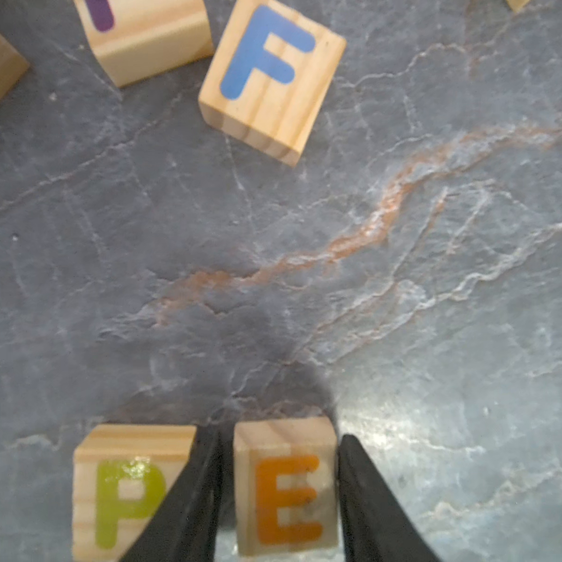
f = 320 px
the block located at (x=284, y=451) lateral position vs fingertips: 0.004 m right.
